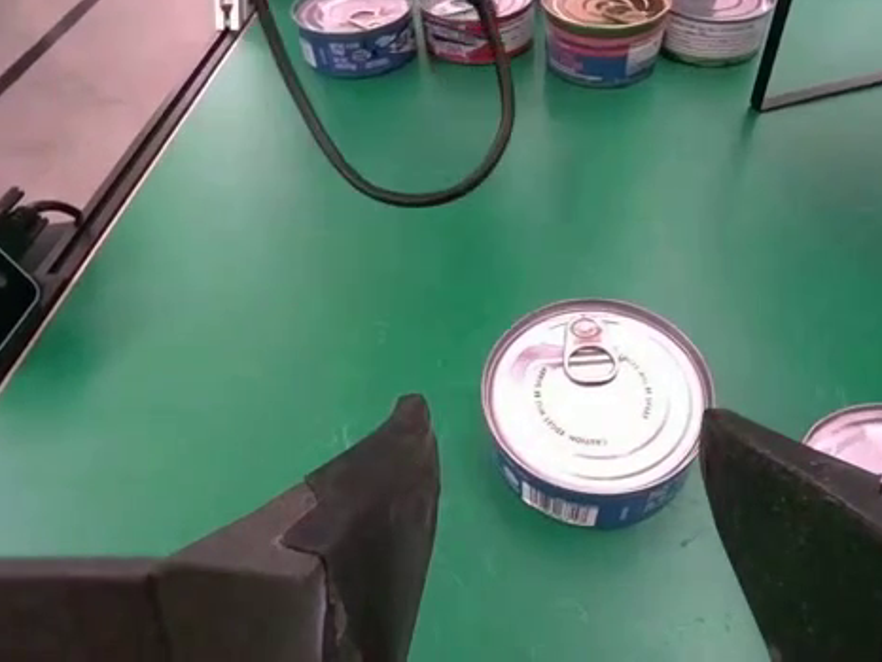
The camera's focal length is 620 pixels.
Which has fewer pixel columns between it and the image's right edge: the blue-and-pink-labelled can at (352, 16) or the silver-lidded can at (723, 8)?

the silver-lidded can

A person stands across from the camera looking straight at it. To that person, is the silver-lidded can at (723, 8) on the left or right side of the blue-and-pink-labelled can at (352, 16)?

left

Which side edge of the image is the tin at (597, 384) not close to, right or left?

left

